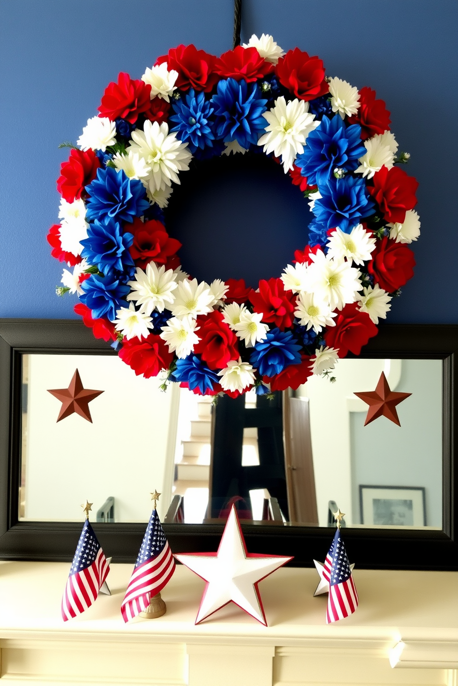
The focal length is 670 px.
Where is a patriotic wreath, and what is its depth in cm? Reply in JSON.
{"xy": [234, 311], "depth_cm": 107.1}
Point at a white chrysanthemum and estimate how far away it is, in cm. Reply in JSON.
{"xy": [287, 129], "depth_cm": 109.6}
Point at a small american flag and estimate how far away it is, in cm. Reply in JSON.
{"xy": [148, 569], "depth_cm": 102.9}
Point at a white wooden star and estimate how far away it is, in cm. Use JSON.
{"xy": [231, 573], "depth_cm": 102.4}
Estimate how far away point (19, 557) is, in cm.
119.8
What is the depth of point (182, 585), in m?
1.121
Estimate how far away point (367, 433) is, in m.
1.200
